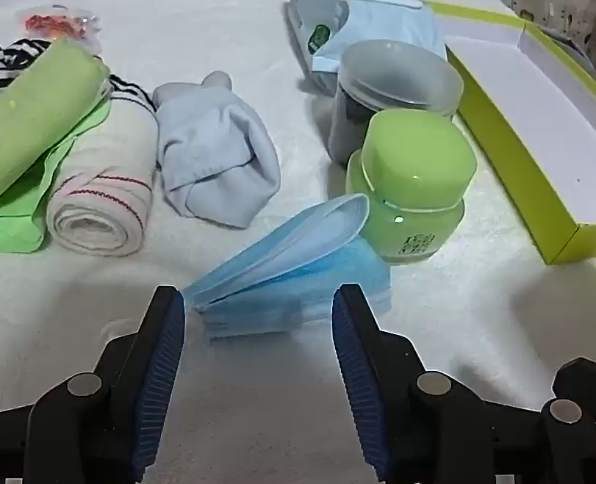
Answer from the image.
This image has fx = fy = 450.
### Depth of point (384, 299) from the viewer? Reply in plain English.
The camera's distance to point (384, 299) comes out to 19.2 centimeters.

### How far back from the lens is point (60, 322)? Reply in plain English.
Point (60, 322) sits 17.2 centimeters from the camera.

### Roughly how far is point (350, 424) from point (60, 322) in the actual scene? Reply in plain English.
Point (350, 424) and point (60, 322) are 12.5 centimeters apart.

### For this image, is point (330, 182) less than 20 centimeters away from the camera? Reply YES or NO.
NO.

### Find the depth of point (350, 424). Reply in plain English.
Seen from the camera, point (350, 424) lies at a depth of 16.6 centimeters.

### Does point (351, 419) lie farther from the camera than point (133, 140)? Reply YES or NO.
NO.

